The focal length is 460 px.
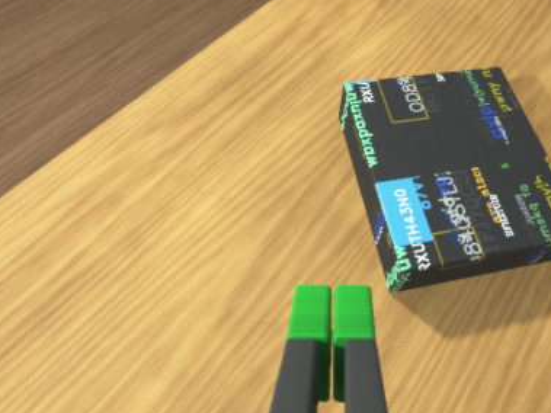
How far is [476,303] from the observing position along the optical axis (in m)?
0.19

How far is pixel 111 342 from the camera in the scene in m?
0.19

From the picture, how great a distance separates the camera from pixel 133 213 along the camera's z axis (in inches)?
8.54

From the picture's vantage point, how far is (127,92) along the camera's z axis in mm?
1237

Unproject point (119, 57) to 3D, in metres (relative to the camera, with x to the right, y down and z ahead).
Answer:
(-0.411, -0.401, 1.295)

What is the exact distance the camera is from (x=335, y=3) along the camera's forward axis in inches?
11.16

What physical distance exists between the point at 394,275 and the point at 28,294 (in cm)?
14.7

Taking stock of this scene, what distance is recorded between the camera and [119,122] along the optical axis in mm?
241

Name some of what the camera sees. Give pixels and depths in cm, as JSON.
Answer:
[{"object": "box", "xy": [454, 178], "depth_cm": 19.1}]

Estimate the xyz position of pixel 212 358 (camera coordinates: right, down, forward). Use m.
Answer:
(-0.023, 0.059, 0.186)

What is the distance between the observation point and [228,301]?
0.645 ft

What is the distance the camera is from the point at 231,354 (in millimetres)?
187
